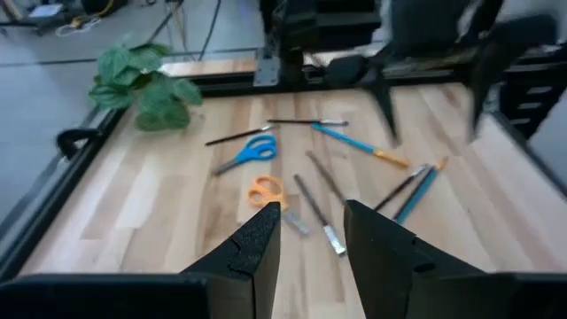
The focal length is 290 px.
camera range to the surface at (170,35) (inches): 122.7
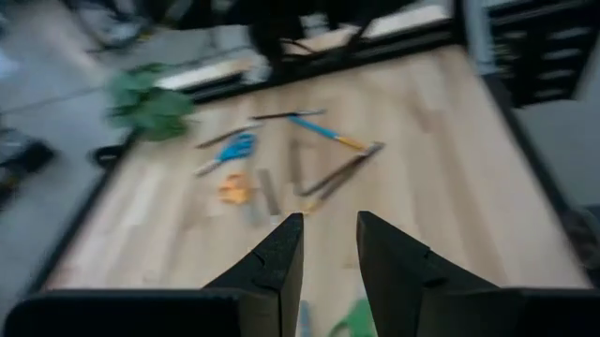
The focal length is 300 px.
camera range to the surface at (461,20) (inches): 20.8
